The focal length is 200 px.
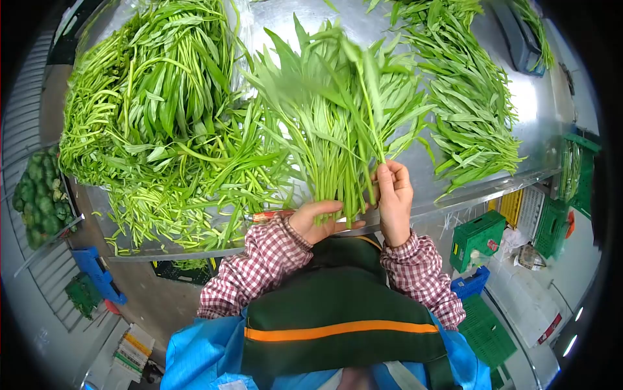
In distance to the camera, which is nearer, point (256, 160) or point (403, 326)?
point (403, 326)

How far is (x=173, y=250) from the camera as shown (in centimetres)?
51.5

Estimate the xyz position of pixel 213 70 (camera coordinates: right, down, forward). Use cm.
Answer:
(-13.7, -20.6, 24.5)

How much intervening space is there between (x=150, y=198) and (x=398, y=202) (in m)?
0.579

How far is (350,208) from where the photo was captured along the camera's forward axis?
0.311 metres

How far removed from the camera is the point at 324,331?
17.2 centimetres

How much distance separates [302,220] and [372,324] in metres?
0.181

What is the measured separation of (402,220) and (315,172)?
162 millimetres

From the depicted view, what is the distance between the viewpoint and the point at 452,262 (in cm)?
139.3

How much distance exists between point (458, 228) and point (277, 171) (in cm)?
169.0

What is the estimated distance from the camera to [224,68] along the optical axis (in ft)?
0.902

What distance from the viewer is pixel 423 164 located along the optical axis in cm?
40.5

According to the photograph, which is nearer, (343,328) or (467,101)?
(343,328)

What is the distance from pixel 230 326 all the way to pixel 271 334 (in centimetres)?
7.1

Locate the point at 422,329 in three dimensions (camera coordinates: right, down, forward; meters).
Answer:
(0.144, 0.150, 0.164)

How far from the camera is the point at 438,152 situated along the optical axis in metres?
0.400

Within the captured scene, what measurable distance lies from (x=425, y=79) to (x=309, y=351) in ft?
1.767

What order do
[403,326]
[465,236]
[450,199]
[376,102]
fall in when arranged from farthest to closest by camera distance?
[465,236] → [450,199] → [376,102] → [403,326]

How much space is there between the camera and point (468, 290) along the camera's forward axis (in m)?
1.528

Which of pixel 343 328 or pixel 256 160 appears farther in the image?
pixel 256 160

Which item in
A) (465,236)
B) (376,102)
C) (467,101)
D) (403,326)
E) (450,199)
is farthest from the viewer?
(465,236)

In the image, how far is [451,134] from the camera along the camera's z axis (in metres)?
0.347

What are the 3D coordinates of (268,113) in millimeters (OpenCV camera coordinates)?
(-62, -170, 362)
